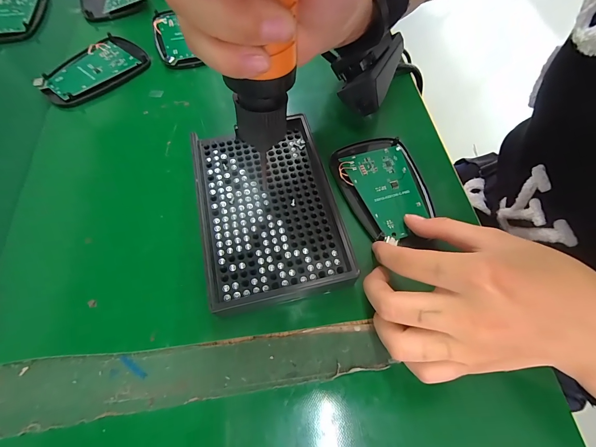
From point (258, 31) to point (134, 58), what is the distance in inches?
10.10

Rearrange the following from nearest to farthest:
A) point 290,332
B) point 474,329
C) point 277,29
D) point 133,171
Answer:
point 277,29
point 474,329
point 290,332
point 133,171

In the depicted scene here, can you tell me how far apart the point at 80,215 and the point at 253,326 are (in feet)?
0.511

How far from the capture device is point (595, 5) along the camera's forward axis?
16.3cm

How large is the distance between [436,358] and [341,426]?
2.51 inches

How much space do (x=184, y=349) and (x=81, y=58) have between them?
298 mm

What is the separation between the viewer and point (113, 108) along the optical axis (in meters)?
0.262

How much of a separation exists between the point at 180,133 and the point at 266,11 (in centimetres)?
17.9

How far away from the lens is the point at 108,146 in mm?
244

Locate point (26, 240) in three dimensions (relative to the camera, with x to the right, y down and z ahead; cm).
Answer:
(-19.5, 1.2, 20.8)

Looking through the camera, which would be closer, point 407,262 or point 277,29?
point 277,29

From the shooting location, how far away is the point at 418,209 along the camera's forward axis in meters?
0.212

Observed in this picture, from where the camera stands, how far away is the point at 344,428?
0.515ft

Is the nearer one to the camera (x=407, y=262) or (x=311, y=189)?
(x=407, y=262)

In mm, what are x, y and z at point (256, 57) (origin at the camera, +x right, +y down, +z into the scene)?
(-16, -62, 108)

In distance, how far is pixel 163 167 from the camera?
23.5cm

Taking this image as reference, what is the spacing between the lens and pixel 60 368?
0.561 ft

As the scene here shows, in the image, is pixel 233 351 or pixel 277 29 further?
pixel 233 351

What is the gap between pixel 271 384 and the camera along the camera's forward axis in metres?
0.166

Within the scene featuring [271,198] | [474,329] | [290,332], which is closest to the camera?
[474,329]

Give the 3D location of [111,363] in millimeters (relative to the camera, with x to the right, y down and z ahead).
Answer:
(-111, 83, 172)

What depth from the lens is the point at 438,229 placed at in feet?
0.613

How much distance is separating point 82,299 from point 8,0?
0.383 meters
